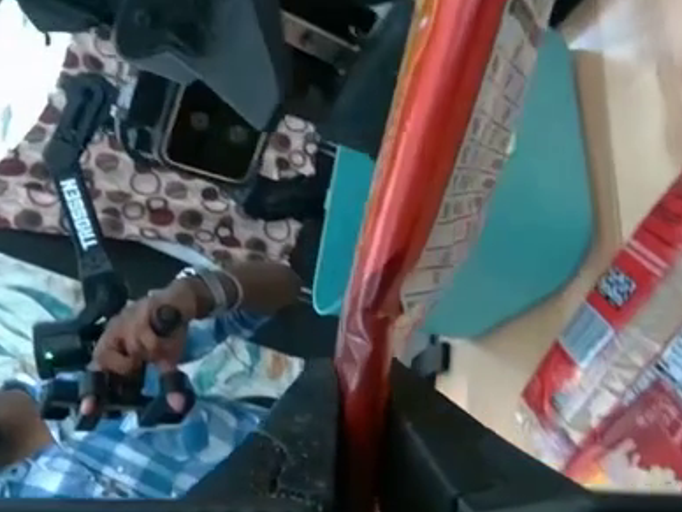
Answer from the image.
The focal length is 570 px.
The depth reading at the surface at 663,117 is 0.35 m.
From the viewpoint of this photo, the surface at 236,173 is 0.25 m away.
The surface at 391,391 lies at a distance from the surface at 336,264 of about 0.37 m.
